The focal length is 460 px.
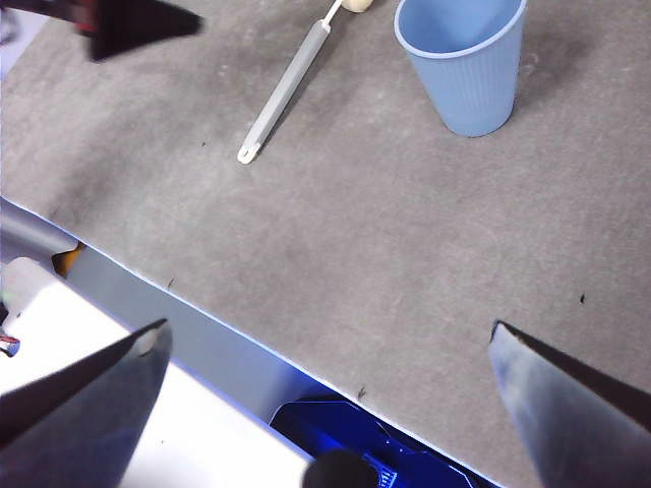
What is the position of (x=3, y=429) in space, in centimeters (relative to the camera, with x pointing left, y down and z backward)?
(4.6, 2.6, -6.4)

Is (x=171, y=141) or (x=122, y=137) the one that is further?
(x=122, y=137)

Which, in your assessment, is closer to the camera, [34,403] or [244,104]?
[34,403]

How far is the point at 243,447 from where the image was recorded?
0.349 meters

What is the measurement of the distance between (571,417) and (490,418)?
0.236 metres

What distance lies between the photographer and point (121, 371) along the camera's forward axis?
8.8 centimetres

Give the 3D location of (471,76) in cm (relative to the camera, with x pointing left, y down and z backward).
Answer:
(-8.9, -10.8, -29.9)

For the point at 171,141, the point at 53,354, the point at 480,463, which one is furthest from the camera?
the point at 171,141

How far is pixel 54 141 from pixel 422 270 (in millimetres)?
534

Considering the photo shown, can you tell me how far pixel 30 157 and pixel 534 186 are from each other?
0.628 m

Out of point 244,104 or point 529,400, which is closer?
point 529,400

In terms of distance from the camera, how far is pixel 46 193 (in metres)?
0.574

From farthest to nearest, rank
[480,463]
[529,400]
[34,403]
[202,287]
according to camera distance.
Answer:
[202,287]
[480,463]
[529,400]
[34,403]

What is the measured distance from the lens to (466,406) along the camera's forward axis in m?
0.302

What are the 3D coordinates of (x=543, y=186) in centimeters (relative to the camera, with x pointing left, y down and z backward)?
(-15.4, -4.1, -33.7)

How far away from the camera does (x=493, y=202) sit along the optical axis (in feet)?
1.139

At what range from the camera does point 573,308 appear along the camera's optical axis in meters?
0.299

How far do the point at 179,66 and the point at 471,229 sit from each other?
1.382 ft

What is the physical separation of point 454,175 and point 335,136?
123mm

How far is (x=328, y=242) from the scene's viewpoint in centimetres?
39.1

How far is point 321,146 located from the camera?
433mm

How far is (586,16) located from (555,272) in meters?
0.223

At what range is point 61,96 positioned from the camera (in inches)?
25.56
